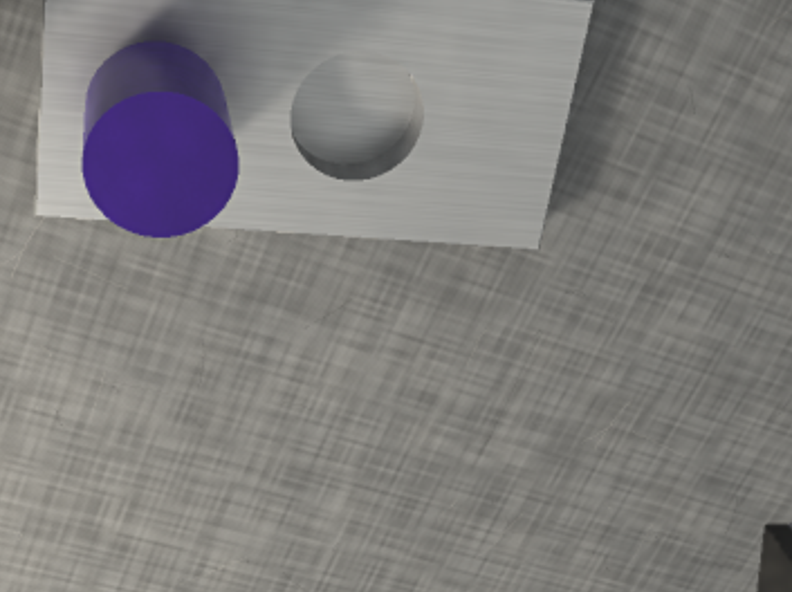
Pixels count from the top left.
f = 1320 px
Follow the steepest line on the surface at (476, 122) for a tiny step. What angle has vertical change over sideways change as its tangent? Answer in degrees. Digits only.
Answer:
0
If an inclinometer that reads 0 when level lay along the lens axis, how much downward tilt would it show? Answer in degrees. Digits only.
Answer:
61
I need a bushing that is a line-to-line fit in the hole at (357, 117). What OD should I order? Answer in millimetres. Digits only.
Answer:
28
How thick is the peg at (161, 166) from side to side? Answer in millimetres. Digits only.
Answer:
28
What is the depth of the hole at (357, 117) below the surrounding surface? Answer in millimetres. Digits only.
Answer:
10
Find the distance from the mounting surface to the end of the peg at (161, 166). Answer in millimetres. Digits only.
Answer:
32
